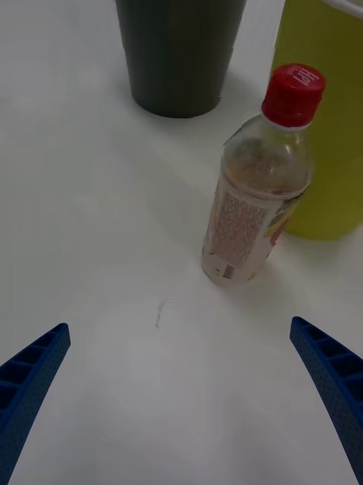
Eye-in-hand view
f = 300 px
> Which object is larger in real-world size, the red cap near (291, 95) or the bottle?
bottle
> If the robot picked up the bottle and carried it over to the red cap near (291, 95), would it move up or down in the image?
up
